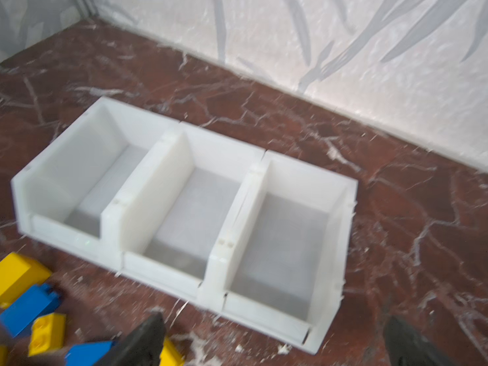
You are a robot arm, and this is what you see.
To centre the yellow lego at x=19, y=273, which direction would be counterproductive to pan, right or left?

Right.

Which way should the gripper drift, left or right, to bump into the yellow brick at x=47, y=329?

Left.

